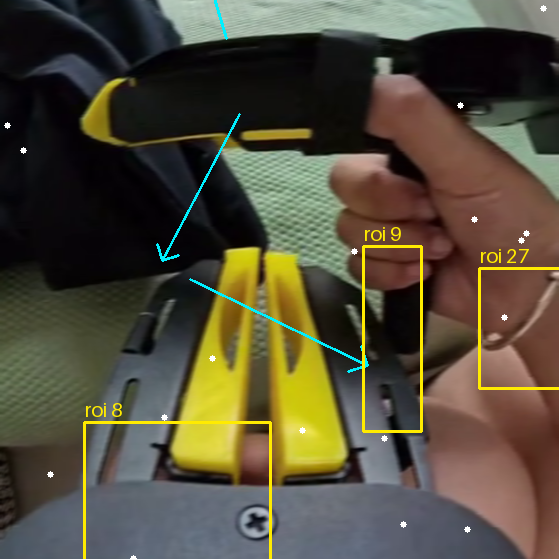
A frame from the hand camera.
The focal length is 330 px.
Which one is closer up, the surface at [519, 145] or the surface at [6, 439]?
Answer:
The surface at [6, 439]
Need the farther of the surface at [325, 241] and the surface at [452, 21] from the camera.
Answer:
The surface at [452, 21]
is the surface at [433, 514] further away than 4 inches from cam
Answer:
No
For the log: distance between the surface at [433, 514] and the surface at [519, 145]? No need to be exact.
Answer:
22 inches
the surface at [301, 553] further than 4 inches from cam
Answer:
No
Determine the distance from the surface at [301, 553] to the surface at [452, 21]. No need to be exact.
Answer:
36 inches
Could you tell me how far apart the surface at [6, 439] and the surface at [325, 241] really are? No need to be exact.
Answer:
15 inches
